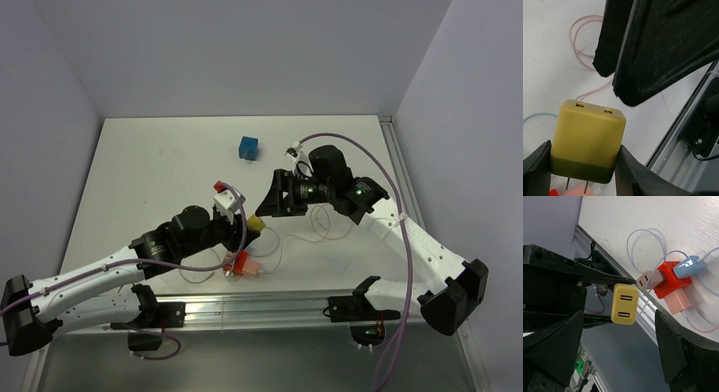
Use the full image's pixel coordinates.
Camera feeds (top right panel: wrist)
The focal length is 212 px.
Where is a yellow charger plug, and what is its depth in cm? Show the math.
Pixel: (587, 138)
Endpoints: (578, 179), (595, 104)
Span in pixels = √((595 - 578)² + (179 - 104)²) = 77 px
True span ≈ 4.7 cm
Depth = focal length · true span / span in pixels = 212 · 4.7 / 77 = 12.9 cm
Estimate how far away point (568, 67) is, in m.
0.401
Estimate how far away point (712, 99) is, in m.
0.411
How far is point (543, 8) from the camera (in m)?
0.429
